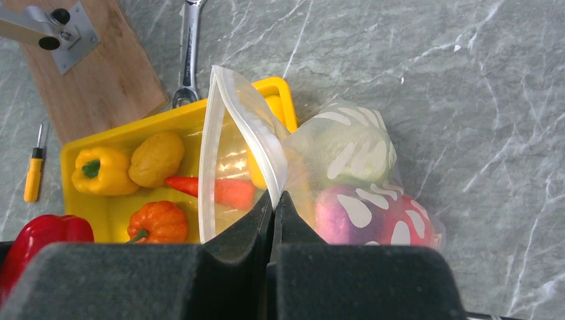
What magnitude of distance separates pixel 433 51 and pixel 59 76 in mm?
623

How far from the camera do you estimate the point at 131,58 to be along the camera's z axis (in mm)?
480

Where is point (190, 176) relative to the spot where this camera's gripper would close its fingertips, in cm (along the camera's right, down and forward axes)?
(-14.3, 0.8, 29.1)

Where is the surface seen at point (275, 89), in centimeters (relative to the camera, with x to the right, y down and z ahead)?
(-1.5, -8.6, 35.9)

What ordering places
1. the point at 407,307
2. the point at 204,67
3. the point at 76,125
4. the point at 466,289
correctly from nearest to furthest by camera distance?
1. the point at 407,307
2. the point at 466,289
3. the point at 204,67
4. the point at 76,125

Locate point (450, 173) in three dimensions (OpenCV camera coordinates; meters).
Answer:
(0.197, 0.017, 0.349)

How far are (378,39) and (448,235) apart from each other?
0.867 ft

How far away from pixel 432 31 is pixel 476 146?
0.156 meters

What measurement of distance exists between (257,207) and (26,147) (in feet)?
2.152

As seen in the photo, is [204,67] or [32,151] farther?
[32,151]

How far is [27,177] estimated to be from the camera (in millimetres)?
520

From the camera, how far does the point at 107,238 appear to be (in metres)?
0.467

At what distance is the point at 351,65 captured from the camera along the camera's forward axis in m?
0.391

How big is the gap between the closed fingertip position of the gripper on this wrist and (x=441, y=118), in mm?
293

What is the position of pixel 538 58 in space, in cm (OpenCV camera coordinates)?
(29.2, -11.7, 33.3)

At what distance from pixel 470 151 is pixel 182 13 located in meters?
0.472

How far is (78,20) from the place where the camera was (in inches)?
20.34

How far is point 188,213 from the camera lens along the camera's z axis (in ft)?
1.424

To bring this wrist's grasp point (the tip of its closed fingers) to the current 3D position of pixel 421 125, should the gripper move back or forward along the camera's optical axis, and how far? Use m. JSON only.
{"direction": "forward", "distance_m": 0.212}

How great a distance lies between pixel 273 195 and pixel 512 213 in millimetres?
335

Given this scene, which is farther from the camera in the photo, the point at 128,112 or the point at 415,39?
the point at 128,112

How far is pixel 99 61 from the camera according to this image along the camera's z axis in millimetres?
498

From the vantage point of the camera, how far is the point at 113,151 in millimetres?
408

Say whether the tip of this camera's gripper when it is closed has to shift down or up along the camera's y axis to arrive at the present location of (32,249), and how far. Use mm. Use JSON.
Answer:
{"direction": "down", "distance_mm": 60}

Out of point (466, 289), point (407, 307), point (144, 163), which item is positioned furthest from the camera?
point (144, 163)

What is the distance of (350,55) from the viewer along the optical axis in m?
0.393

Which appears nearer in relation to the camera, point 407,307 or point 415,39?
point 407,307
